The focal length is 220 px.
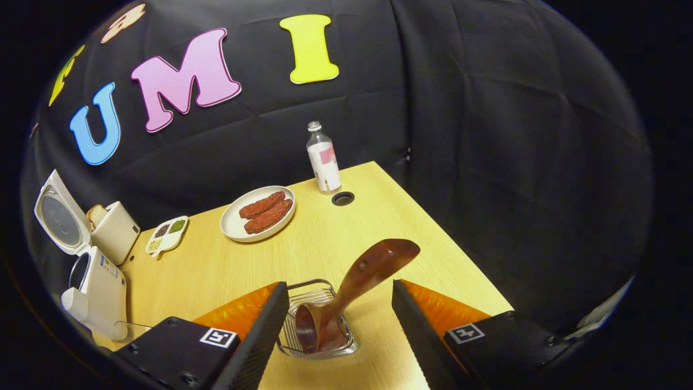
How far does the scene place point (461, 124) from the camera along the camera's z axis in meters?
0.609

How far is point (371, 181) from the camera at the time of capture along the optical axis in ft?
1.796

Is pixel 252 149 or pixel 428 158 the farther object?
pixel 428 158

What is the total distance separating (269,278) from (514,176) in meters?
0.714

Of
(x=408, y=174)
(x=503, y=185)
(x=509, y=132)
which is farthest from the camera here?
(x=408, y=174)

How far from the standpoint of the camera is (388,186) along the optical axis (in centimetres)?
51.2

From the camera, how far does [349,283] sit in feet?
0.434

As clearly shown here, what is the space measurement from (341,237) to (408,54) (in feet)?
2.602

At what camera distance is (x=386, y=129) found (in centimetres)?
79.6

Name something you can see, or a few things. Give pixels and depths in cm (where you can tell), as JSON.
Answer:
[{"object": "cooker", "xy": [98, 290]}, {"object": "white toaster-like box", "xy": [115, 230]}, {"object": "wire chopstick holder", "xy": [289, 335]}, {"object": "wooden spoon", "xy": [363, 279], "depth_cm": 12.2}]

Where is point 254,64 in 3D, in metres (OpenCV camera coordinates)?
(-0.274, -0.448, 0.481)

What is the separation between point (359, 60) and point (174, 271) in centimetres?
91.4

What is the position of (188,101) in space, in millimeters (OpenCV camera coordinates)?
(-470, -320, 443)

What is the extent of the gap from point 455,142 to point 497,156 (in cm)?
17.2

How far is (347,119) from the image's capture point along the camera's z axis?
0.705m

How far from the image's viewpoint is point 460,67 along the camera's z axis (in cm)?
49.3

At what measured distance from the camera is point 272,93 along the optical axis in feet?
1.829

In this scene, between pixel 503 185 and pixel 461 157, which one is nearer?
pixel 503 185
